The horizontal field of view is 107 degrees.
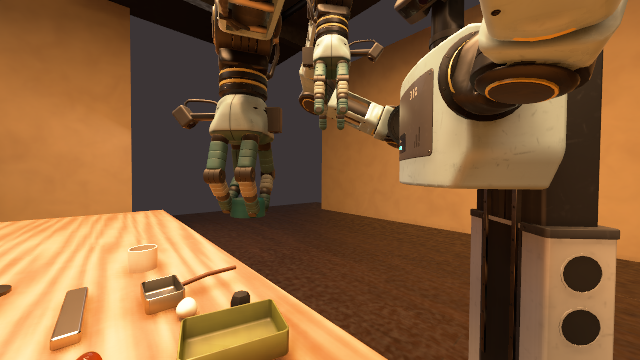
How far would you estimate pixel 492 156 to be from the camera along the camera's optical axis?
1.069 feet

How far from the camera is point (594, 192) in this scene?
38.0 centimetres

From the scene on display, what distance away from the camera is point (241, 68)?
0.282 m

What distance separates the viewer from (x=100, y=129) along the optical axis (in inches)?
142.20

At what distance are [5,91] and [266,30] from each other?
15.960 feet

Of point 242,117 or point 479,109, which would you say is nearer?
point 242,117

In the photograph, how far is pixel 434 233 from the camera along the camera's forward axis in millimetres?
4076

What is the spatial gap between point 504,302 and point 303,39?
15.497 ft

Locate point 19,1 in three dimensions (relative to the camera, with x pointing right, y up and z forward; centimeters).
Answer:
(-385.2, 228.8, 307.8)

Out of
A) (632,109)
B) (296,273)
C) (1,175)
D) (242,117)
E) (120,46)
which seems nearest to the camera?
(242,117)

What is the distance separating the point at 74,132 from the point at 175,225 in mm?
3783

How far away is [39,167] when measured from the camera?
10.567ft

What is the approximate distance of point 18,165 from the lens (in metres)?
3.102

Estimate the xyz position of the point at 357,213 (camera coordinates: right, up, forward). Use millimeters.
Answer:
(922, -823, 5902)

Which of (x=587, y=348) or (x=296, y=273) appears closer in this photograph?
(x=587, y=348)

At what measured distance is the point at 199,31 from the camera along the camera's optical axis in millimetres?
4415

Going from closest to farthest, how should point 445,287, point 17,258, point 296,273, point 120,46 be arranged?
point 17,258 < point 445,287 < point 296,273 < point 120,46

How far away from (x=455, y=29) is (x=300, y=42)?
4.382 m

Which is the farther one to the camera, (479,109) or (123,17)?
(123,17)

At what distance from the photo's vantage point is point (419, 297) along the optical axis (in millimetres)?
1941

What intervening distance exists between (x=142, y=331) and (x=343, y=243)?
321.6 cm

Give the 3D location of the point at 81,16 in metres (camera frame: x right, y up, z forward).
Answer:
(-3.429, 2.351, 3.452)

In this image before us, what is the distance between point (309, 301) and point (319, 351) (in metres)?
1.703
